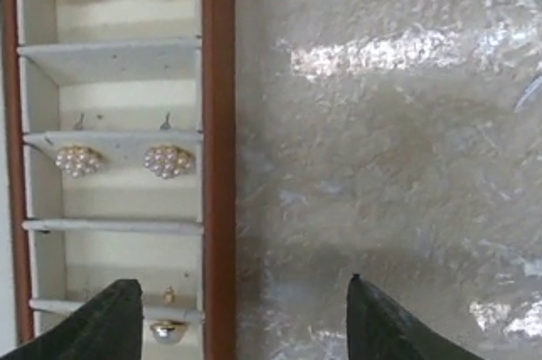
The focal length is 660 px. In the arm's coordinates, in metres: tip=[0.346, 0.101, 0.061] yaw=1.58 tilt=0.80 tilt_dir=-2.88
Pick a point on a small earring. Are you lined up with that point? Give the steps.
Small earring: pixel (170, 162)
Spot straight below the gripper: (287, 256)
Gap right in the image: about -0.029 m
Gap up in the image: about 0.029 m
Image right, in the arm's axes = (cos(yaw), sin(yaw)) = (cos(1.58), sin(1.58)) = (-0.009, 1.000)
Image up, in the arm's axes = (-sin(yaw), cos(yaw)) = (-1.000, -0.009)
Move = gap right * image right + gap up * image up = -0.029 * (-0.009, 1.000) + 0.029 * (-1.000, -0.009) = (-0.029, -0.029) m
Goal = tip + move = (0.346, 0.101) + (-0.029, -0.029) = (0.317, 0.072) m
Distance to move = sqrt((-0.029)^2 + (-0.029)^2) = 0.041 m
Lined up (within 0.02 m)? 0.041 >= 0.02, so no
